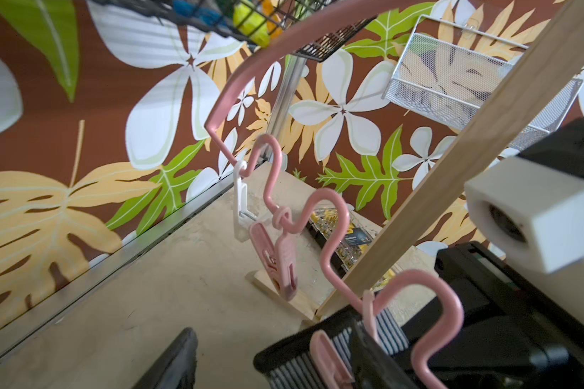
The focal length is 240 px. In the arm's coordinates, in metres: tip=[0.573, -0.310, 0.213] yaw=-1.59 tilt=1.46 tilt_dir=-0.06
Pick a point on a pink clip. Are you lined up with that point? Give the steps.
Pink clip: at (330, 365)
Where the gripper would land if lowered straight down: below the image
Error right in the image ~ 0.033 m
Error up in the image ~ 0.004 m
Image right, in the arm's axes = (cos(yaw), sin(yaw)) = (cos(-1.59), sin(-1.59)) = (-0.019, -1.000)
Image up, in the arm's axes = (-sin(yaw), cos(yaw)) = (1.000, -0.019)
Move = error right * image right + error up * image up = 0.033 * (-0.019, -1.000) + 0.004 * (1.000, -0.019) = (0.003, -0.033) m
New position = tip + move = (0.573, -0.310) + (0.003, -0.033) = (0.576, -0.343) m
Distance to move = sqrt(0.003**2 + (-0.033)**2) = 0.033 m
Lined up (within 0.02 m)? 0.033 >= 0.02, so no
